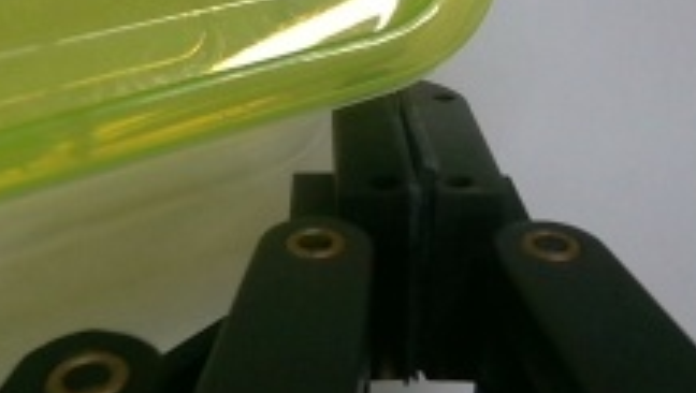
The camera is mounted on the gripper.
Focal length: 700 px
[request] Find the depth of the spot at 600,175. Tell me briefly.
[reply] Somewhere near 14.5 centimetres.
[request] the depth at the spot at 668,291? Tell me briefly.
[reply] I'd estimate 14.0 centimetres.
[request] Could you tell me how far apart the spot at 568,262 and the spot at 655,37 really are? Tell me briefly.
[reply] My estimate is 10.9 centimetres.
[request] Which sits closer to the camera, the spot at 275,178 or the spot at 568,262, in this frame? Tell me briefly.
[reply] The spot at 568,262 is closer to the camera.
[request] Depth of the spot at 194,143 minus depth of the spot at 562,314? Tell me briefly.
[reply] My estimate is 4.6 centimetres.
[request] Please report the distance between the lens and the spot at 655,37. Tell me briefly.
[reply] Close to 16.0 centimetres.
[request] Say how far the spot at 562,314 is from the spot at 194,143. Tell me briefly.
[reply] ~6.7 centimetres
